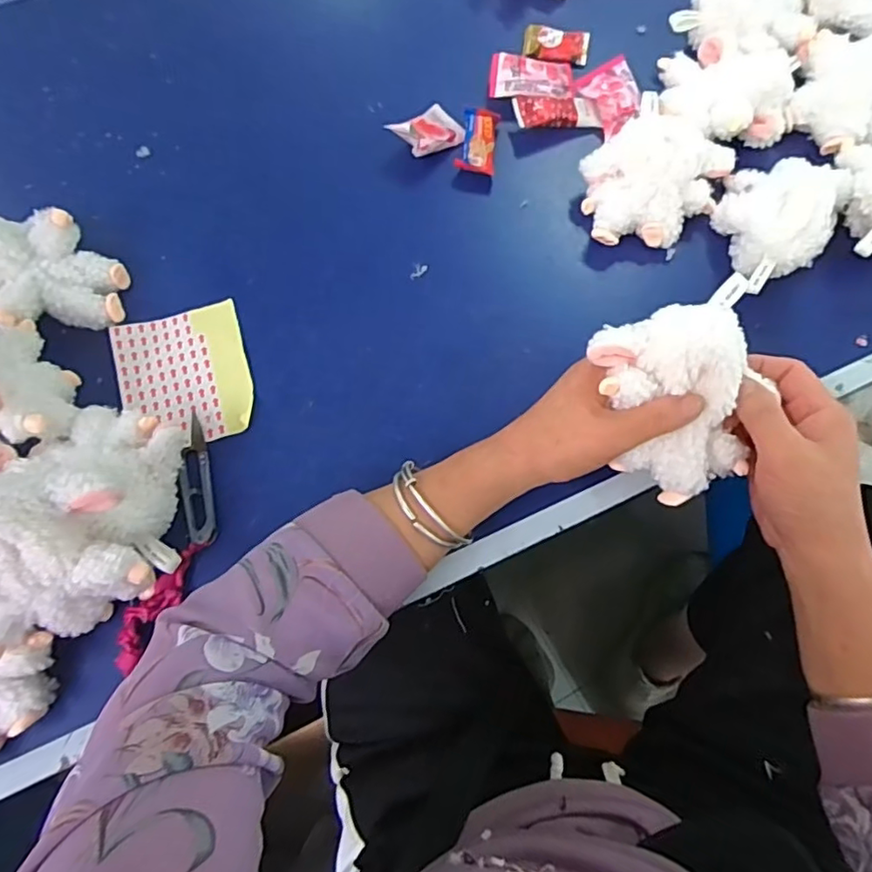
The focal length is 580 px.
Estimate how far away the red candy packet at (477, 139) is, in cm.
53.6
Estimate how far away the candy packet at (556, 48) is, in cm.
57.2
